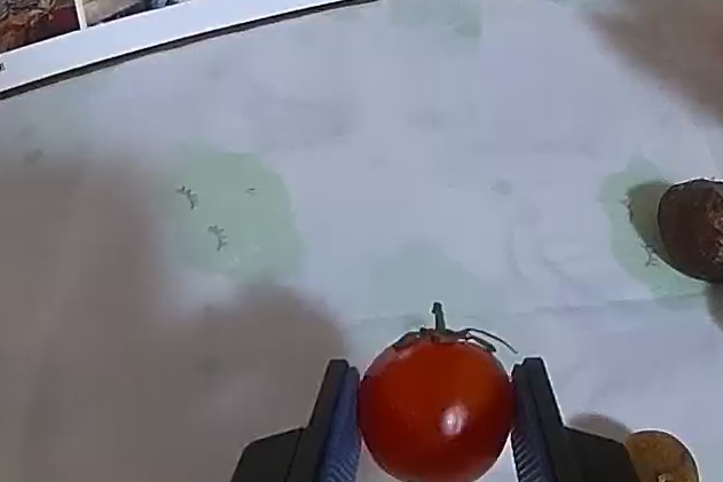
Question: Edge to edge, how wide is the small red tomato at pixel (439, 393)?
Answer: 1.1 inches

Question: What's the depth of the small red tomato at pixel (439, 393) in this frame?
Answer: 4.5 inches

